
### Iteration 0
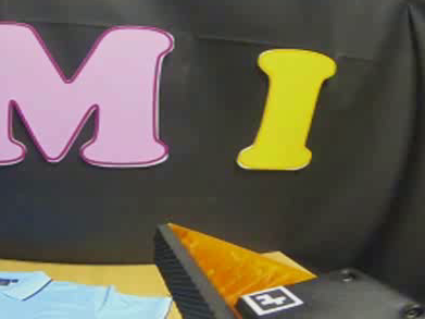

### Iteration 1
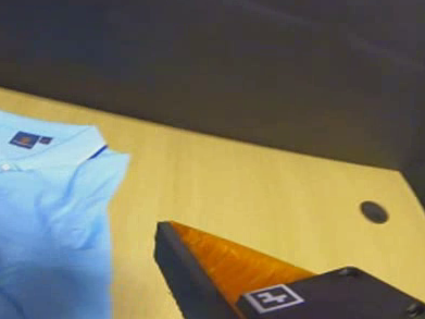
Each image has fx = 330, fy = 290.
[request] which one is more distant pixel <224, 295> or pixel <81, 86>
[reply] pixel <81, 86>
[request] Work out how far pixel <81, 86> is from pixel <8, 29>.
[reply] 13.6 centimetres
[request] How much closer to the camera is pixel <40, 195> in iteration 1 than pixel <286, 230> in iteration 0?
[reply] 53.5 centimetres
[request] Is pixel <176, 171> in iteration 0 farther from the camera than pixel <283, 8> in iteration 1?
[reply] yes
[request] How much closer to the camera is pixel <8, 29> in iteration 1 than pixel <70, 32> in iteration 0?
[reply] 14.5 centimetres
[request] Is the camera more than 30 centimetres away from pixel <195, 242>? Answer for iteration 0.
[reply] no
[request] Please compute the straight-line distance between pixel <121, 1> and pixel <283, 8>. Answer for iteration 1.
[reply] 18.7 centimetres
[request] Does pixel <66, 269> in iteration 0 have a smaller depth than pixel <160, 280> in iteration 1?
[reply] no
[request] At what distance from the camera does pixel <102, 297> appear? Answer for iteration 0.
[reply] 56.8 centimetres
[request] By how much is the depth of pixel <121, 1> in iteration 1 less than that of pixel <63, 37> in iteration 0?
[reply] 15.6 centimetres
